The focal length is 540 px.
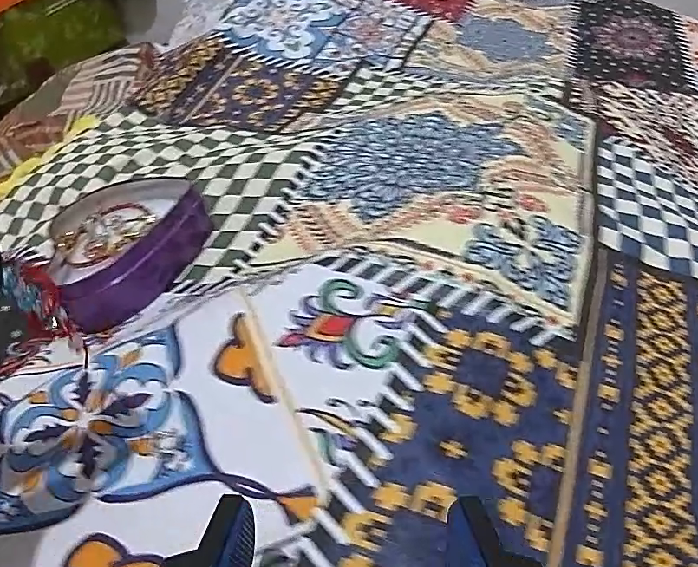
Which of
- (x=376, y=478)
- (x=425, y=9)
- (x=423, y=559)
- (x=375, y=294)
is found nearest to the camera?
(x=423, y=559)

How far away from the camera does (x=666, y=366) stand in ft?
0.64

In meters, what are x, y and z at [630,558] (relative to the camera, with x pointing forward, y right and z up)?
(0.128, 0.085, -0.078)

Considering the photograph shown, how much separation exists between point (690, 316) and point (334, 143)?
23.5 cm

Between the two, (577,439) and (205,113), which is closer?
(577,439)

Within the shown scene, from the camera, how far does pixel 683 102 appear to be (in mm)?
464

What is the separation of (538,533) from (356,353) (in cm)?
8.7

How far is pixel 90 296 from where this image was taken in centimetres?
24.9

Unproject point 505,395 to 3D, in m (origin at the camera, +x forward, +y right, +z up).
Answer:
(0.176, 0.054, -0.037)

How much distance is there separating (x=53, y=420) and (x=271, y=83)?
40.4 cm

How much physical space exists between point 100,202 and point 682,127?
509 mm

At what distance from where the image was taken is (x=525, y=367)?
0.19m

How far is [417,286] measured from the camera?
0.704 ft

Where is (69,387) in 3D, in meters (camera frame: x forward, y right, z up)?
(0.188, -0.110, -0.037)

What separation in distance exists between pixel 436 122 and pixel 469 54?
262 millimetres

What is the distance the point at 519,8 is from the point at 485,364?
0.65 metres

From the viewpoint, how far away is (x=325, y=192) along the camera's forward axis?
30.9cm

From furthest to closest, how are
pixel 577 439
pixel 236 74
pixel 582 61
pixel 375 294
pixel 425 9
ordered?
pixel 425 9 > pixel 582 61 > pixel 236 74 > pixel 375 294 > pixel 577 439

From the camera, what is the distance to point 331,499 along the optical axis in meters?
0.14

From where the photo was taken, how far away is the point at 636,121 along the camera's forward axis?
0.39 meters

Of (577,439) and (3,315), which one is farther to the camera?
(3,315)

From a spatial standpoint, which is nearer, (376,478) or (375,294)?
(376,478)

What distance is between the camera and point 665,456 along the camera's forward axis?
163 millimetres
